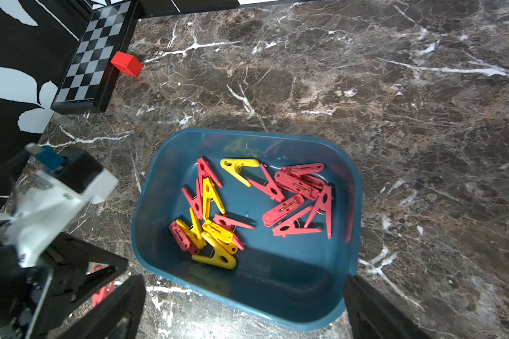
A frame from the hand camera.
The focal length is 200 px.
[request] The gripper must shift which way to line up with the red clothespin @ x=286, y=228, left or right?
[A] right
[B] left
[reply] [A]
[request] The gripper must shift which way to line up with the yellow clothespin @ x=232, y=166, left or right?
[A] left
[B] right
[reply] [A]
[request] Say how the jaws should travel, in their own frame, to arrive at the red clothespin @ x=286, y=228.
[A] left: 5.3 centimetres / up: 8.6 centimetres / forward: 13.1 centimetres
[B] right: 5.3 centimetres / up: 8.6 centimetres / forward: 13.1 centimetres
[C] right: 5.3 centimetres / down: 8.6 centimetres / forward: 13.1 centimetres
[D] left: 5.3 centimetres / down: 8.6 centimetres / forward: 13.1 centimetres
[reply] [C]
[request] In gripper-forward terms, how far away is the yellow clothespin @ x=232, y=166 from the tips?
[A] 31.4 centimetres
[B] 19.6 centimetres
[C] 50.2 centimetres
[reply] [B]
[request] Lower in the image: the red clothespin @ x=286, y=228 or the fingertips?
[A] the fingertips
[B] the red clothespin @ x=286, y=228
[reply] [A]
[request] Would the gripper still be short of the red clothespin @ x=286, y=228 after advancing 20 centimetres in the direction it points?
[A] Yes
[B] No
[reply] [B]
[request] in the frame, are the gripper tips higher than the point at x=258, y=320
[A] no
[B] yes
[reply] [B]
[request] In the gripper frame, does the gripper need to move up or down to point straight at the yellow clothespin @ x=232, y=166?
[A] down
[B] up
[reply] [A]
